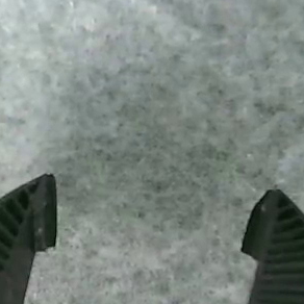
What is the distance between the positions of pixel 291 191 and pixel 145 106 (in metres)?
0.049

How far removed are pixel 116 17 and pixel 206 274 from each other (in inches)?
3.13

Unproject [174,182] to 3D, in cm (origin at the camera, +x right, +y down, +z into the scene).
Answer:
(0.6, 0.9, 13.6)

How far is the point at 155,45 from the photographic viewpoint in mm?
124

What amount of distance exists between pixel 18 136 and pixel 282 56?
7.5 centimetres

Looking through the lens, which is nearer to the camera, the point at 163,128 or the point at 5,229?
the point at 5,229

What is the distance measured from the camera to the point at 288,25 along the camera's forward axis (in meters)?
0.129

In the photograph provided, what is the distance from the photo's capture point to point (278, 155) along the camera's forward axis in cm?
13.9

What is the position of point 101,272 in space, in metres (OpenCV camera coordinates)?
(-0.015, 0.035, 0.140)

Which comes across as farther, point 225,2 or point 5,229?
point 225,2

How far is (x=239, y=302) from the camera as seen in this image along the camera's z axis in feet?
0.491

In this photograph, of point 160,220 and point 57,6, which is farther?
point 160,220

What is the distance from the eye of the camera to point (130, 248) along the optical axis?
0.457 feet

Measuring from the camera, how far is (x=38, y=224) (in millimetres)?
111

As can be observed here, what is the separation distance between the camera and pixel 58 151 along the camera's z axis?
128mm

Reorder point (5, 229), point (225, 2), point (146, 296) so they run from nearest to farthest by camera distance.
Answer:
1. point (5, 229)
2. point (225, 2)
3. point (146, 296)

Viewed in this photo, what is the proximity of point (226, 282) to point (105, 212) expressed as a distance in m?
0.043

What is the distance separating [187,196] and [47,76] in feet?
0.172

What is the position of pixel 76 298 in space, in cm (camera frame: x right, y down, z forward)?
(-2.2, 4.3, 14.1)

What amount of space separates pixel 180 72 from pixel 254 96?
0.85 inches

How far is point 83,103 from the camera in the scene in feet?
0.410

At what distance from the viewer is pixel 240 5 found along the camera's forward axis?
0.125m

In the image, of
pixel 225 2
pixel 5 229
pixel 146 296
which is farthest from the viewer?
pixel 146 296
